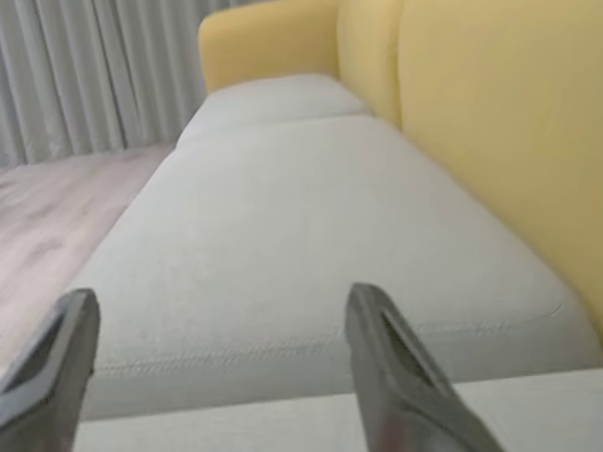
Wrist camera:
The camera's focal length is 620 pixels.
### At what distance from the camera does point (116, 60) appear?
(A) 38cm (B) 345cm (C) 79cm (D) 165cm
B

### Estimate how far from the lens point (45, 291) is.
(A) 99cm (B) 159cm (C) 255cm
B

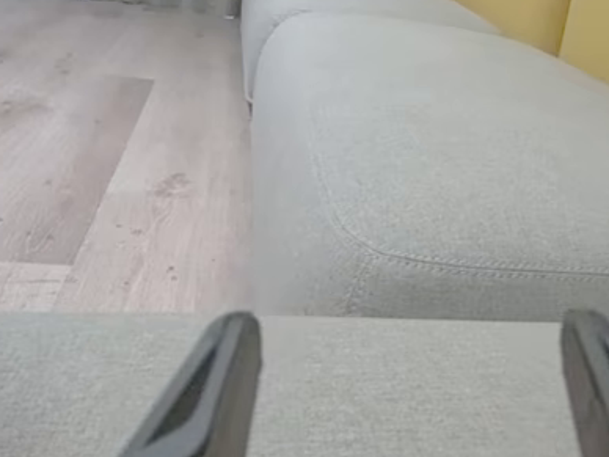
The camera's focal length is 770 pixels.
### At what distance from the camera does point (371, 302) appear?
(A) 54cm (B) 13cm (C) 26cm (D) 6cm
A

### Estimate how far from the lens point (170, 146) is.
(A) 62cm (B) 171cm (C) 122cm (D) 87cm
B

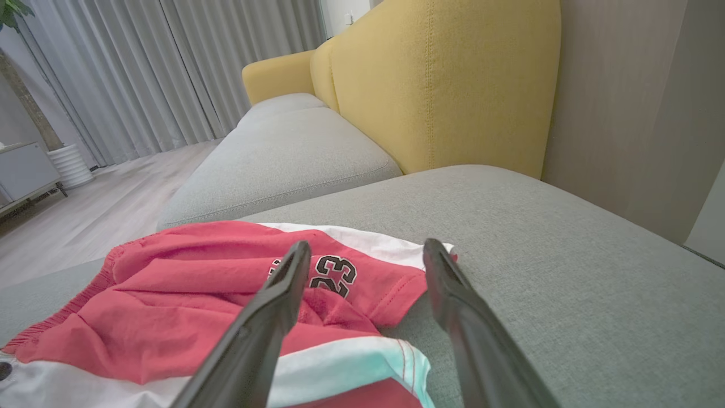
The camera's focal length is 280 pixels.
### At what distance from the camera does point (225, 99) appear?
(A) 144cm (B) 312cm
B

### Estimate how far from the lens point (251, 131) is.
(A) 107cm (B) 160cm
A

